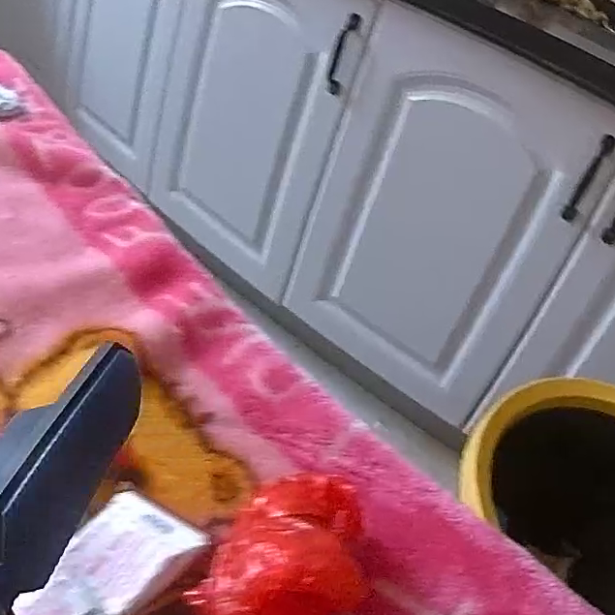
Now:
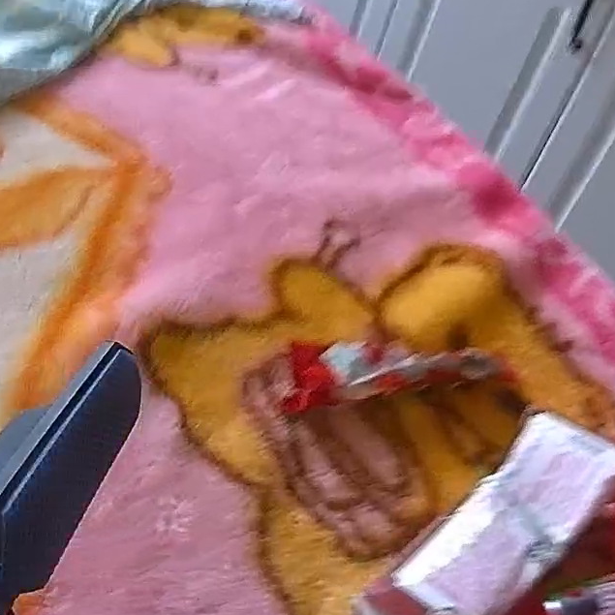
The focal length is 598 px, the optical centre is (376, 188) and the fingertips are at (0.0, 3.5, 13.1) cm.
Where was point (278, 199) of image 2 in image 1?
out of view
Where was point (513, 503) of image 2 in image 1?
[75, 574]
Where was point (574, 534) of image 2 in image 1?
[132, 607]
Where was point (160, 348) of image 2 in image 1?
out of view
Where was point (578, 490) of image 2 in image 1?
[138, 567]
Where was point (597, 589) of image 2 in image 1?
out of view
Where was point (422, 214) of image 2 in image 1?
[76, 299]
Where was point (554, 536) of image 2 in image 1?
[109, 607]
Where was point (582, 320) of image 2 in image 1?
[227, 391]
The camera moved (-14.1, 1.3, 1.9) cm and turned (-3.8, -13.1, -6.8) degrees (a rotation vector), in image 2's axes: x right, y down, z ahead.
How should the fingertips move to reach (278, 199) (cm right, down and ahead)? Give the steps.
In image 1: out of view, so can't triangulate
Depth ~ 32.8 cm
Right of the camera = (x - centre x) * depth / focal length = (278 - 376) * 32.8 / 598 = -5.4 cm
Down from the camera = (y - centre y) * depth / focal length = (199 - 188) * 32.8 / 598 = 0.6 cm
From the fingertips = (right, down, depth) - fingertips = (-5.4, 0.6, 32.8) - (0.0, 3.5, 13.1) = (-5.4, -2.9, 19.7) cm
Would the fingertips close on that exact spot? no
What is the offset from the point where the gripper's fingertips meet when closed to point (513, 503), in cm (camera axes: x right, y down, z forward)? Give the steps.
In image 1: (75, 574)
Lens distortion: too large to triangulate
Depth ~ 19.0 cm
Right of the camera ~ 5.0 cm
Down from the camera ~ 11.3 cm
From the fingertips = (right, down, depth) - fingertips = (5.0, 11.3, 19.0) - (0.0, 3.5, 13.1) = (5.0, 7.8, 5.9) cm
Would the fingertips close on that exact spot? no
